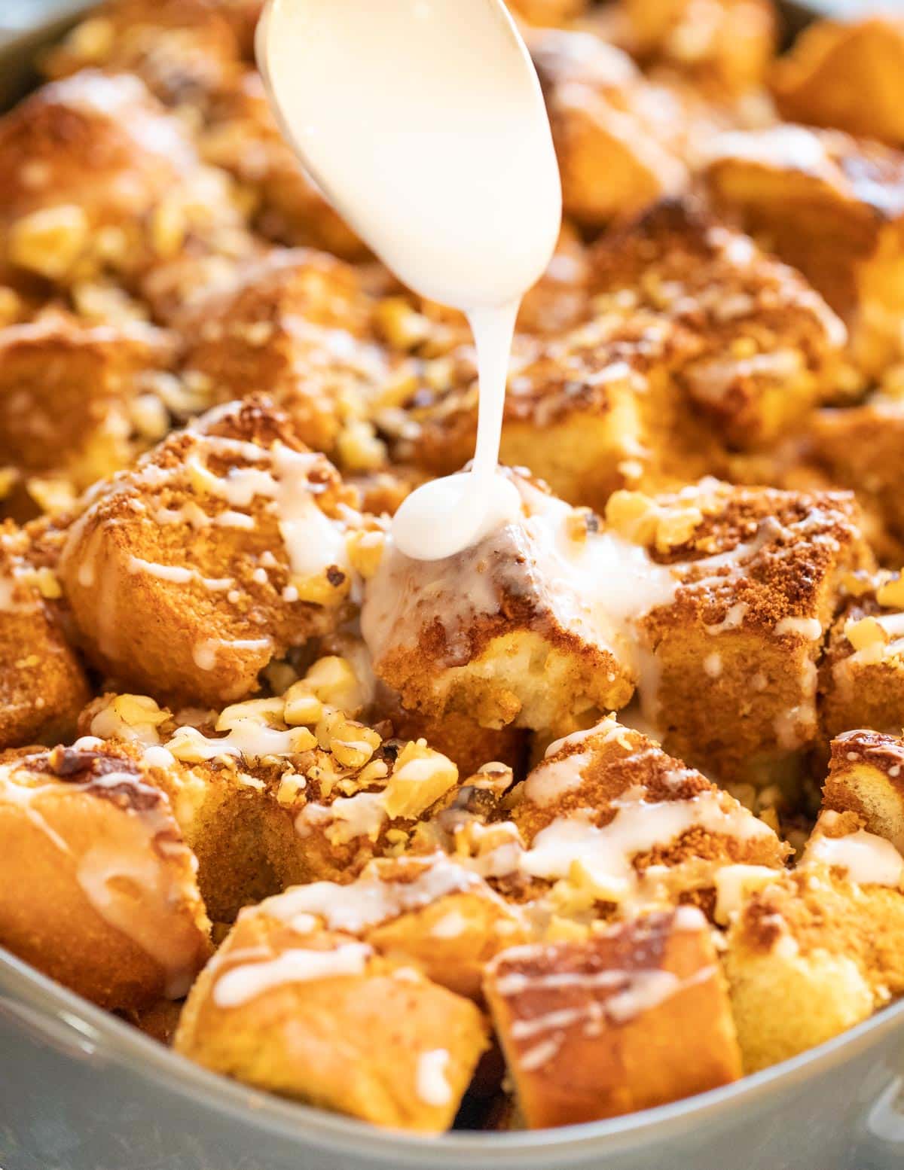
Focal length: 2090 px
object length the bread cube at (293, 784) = 5.2 cm
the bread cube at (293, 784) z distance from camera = 25.7 cm
